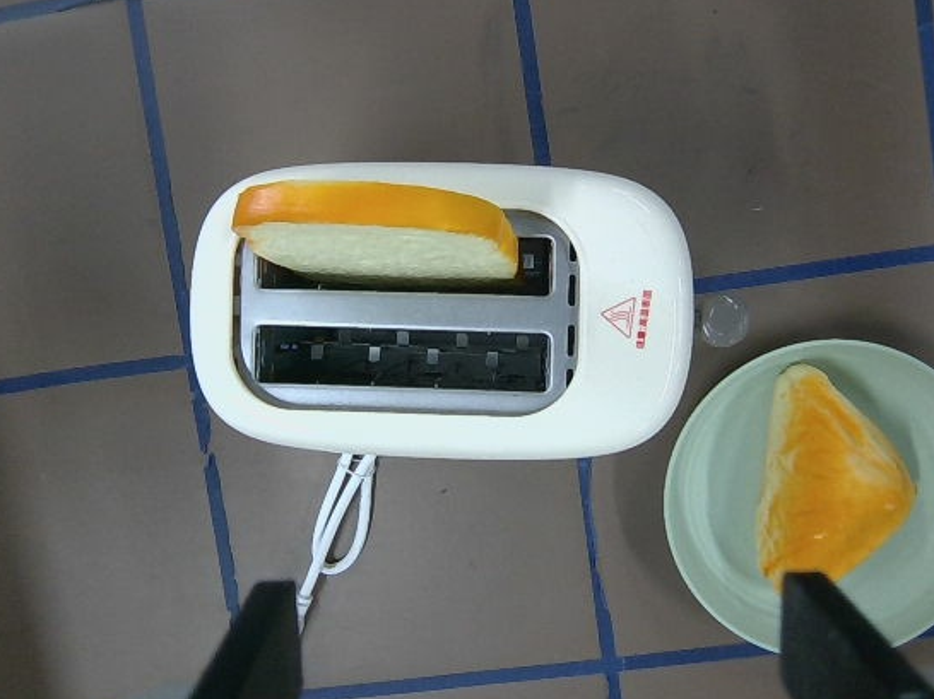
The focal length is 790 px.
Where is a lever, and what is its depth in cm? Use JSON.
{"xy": [722, 318], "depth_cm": 35.2}
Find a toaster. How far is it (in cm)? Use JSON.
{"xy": [437, 429], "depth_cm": 34.3}
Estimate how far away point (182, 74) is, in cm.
50.4
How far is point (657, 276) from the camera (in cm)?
33.4
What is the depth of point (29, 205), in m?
0.518
